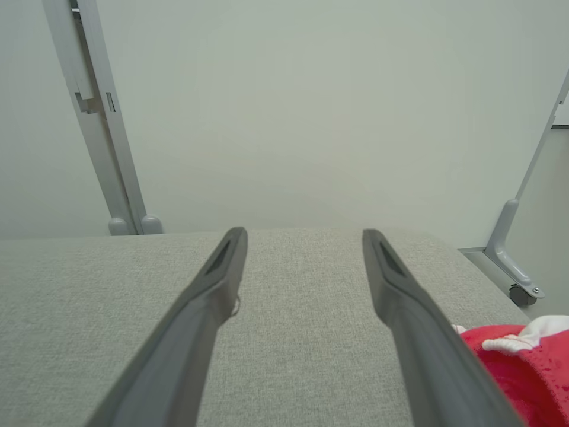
farther from camera (pixel (x=236, y=31) vs pixel (x=535, y=74)) = pixel (x=535, y=74)
depth reading for pixel (x=53, y=184) = 60 centimeters
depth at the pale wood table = can't see any pale wood table
the garment depth from viewpoint = 16 centimeters
